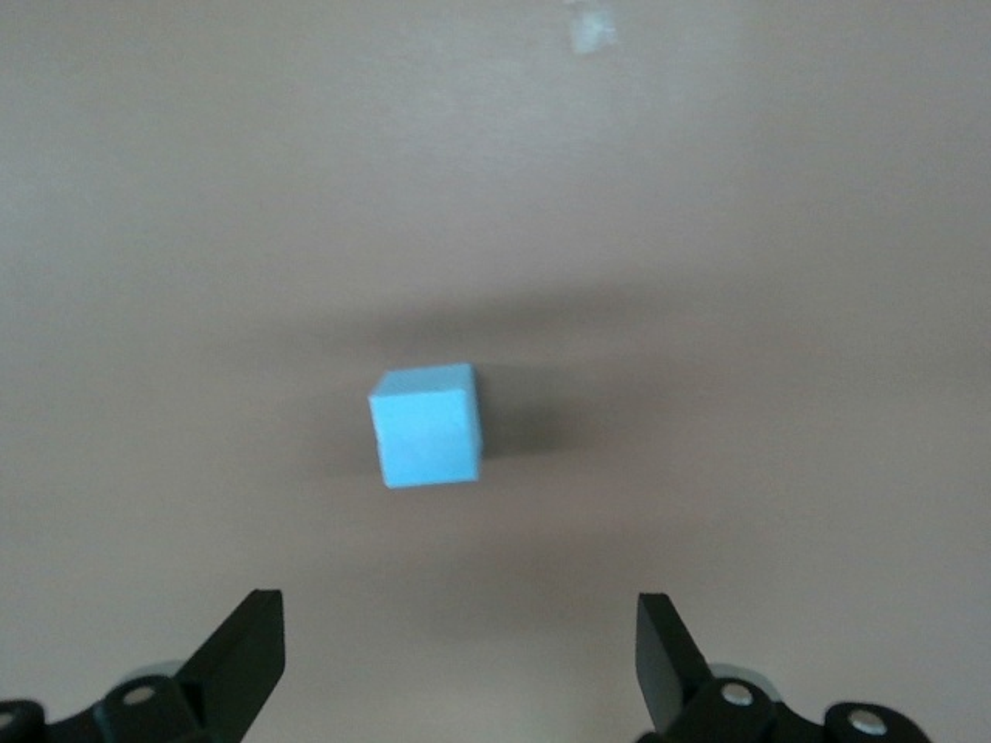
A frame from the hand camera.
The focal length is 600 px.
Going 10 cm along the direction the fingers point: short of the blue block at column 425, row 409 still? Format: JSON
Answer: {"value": true}
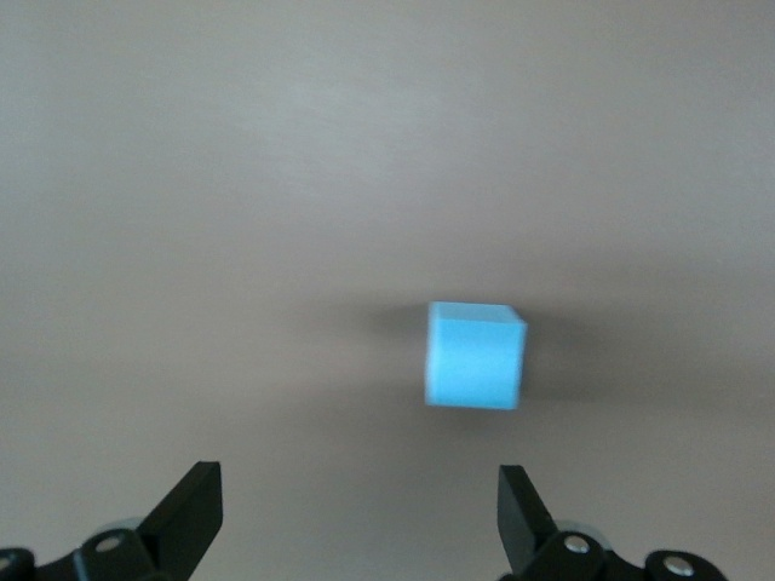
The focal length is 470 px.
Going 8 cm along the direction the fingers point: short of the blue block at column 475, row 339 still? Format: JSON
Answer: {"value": true}
